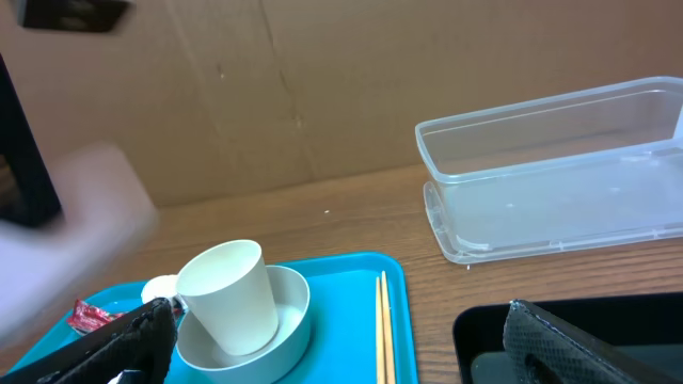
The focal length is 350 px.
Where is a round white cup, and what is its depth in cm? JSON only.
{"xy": [224, 289], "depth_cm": 27.3}
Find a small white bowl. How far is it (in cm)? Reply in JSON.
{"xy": [257, 368], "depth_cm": 26.8}
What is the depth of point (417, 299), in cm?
34.3
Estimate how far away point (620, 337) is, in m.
0.25
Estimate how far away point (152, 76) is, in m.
0.59
